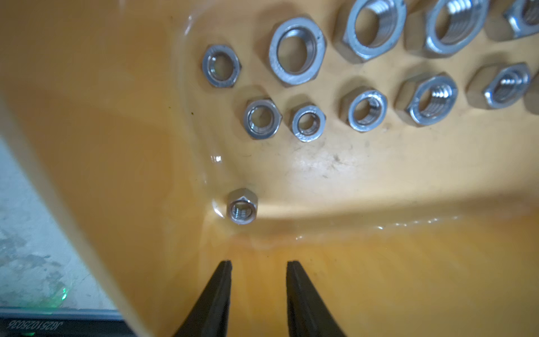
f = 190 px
Should the operator aim the camera further right or left to frame the shallow yellow-orange plastic storage box at pixel (401, 211) in the middle?
A. right
B. left
Answer: A
If you stood in front of the camera looking at it, would the shallow yellow-orange plastic storage box at pixel (401, 211) be on your right?
A. yes
B. no
Answer: B
